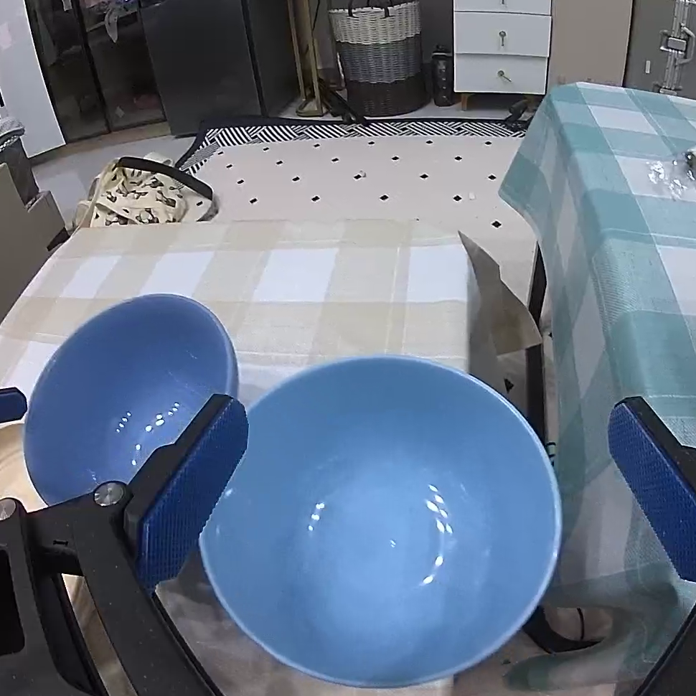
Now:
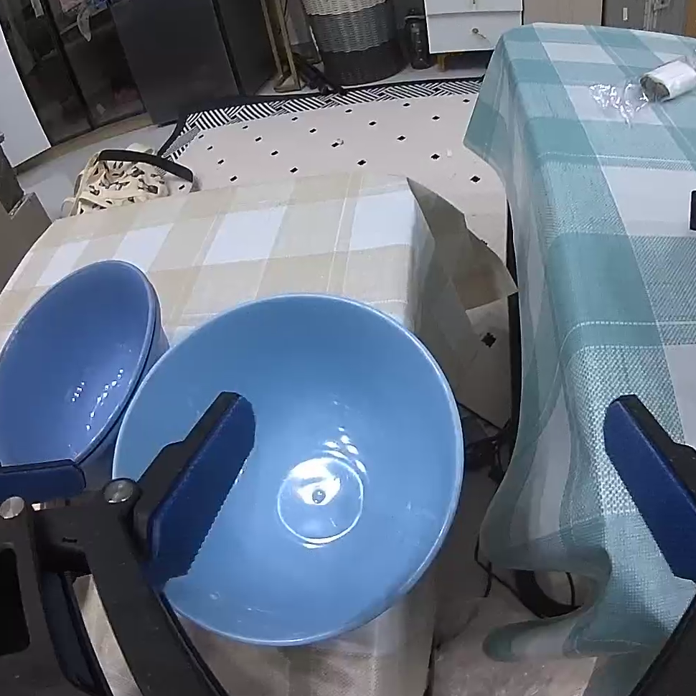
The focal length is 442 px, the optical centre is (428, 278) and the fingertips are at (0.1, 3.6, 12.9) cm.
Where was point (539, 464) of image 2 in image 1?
[591, 512]
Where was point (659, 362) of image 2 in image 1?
out of view
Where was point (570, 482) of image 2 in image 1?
[634, 531]
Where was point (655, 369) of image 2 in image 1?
out of view
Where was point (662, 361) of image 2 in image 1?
out of view
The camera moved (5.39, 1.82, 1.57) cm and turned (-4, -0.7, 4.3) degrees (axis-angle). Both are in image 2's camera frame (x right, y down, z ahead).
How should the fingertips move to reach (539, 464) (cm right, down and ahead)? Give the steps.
Match in image 1: (591, 512)
Lens distortion: too large to triangulate
Depth ≈ 23.8 cm
Right of the camera ≈ 6.6 cm
Down from the camera ≈ 11.0 cm
Offset = (right, down, depth) - fingertips = (6.6, 11.0, 23.8) - (0.1, 3.6, 12.9) = (6.5, 7.4, 10.9) cm
Between the fingers? no
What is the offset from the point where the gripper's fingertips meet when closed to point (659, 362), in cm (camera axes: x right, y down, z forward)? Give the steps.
Match in image 1: out of view, so can't triangulate
Depth ≈ 17.5 cm
Right of the camera ≈ 10.3 cm
Down from the camera ≈ 3.8 cm
Offset = (right, down, depth) - fingertips = (10.3, 3.8, 17.5) - (0.1, 3.6, 12.9) = (10.2, 0.2, 4.6) cm
Between the fingers? no
